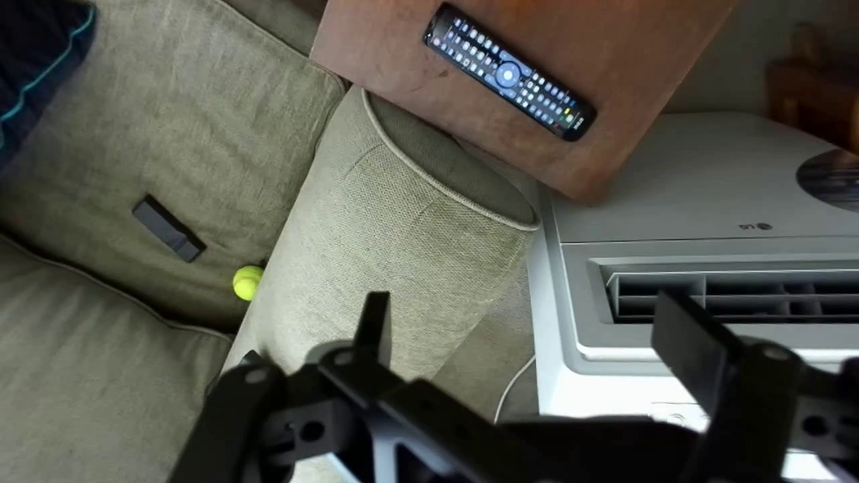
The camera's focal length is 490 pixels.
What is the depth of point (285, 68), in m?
0.726
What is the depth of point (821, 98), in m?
0.856
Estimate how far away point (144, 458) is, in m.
0.738
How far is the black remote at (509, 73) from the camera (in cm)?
53.6
